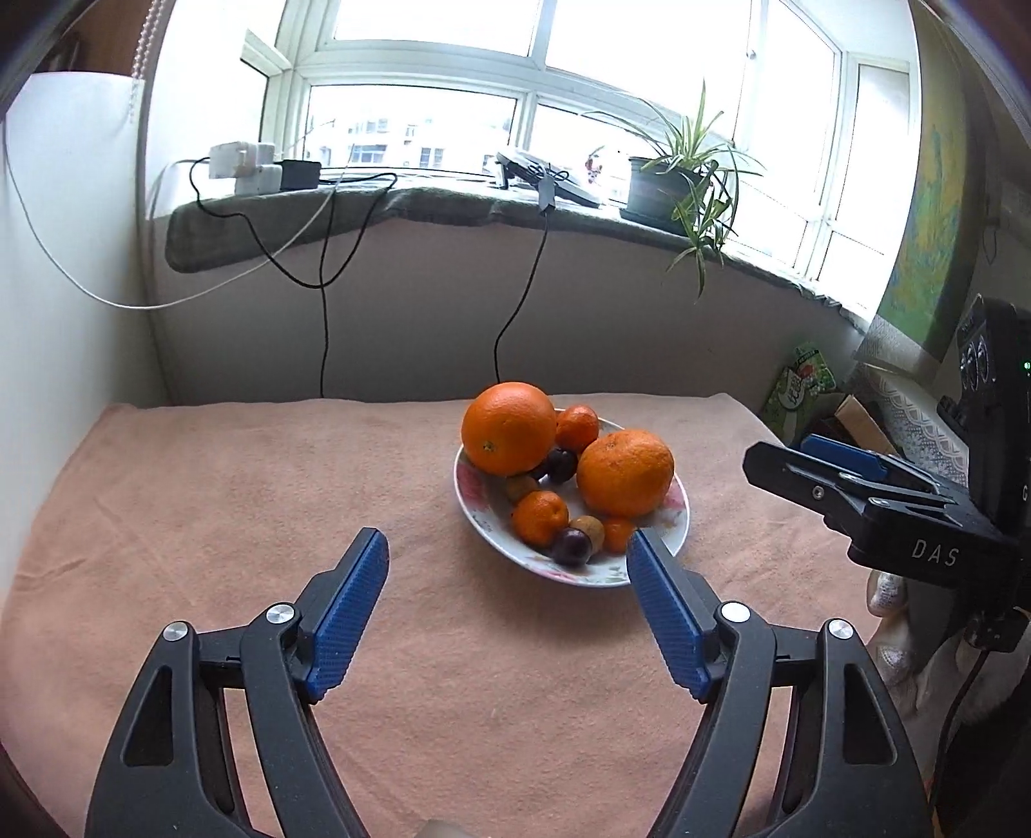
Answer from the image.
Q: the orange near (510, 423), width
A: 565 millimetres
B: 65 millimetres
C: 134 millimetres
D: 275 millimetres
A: B
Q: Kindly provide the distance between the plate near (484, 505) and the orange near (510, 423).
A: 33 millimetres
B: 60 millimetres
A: B
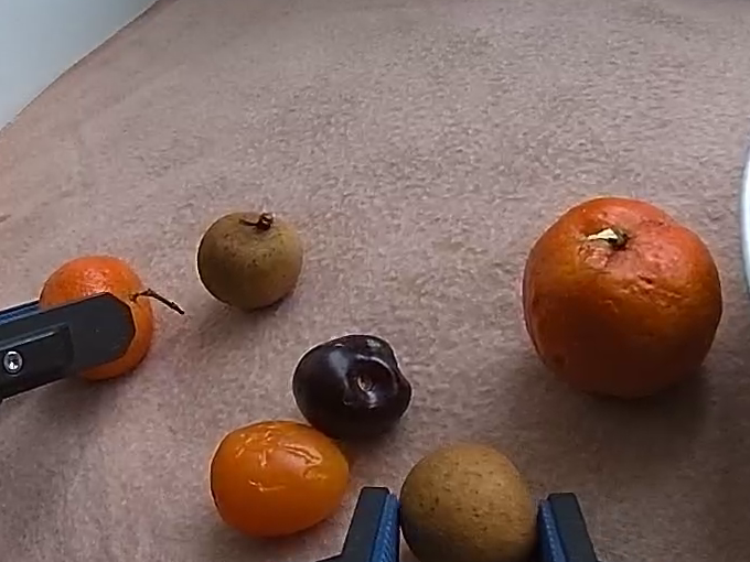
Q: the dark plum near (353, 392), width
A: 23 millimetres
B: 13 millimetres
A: A
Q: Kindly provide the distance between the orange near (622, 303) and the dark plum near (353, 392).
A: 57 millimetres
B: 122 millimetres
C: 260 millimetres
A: A
